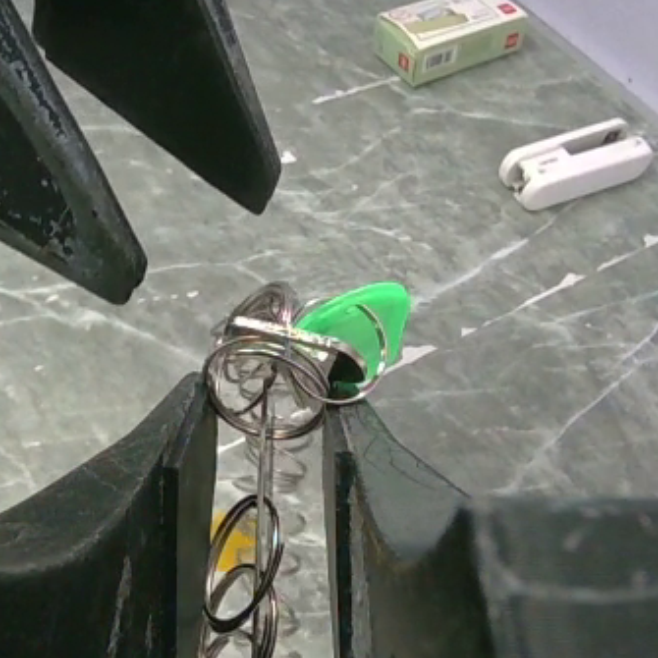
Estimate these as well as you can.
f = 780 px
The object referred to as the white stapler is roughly 101 millimeters long.
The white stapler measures 43 millimeters across.
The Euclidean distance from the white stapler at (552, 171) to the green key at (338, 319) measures 420 millimeters.
